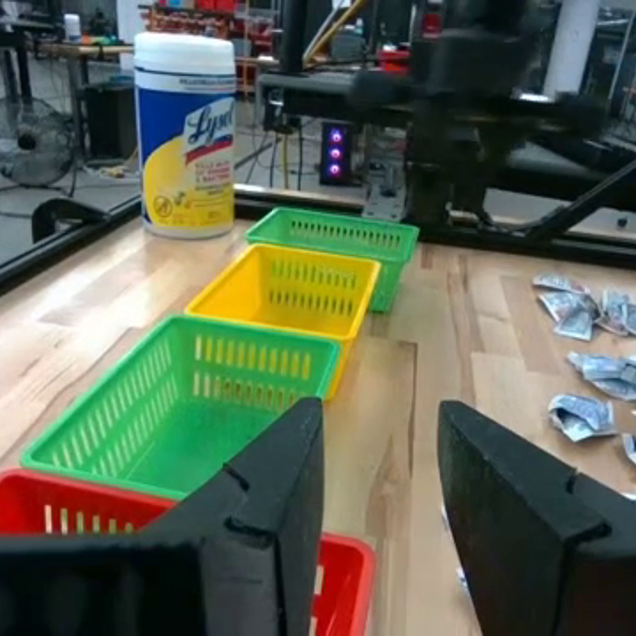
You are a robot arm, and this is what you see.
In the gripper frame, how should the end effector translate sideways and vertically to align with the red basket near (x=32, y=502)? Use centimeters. Left by 13.3 cm, down by 9.3 cm.
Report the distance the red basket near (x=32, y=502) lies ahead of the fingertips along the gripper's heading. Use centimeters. Roughly 9.6 cm.
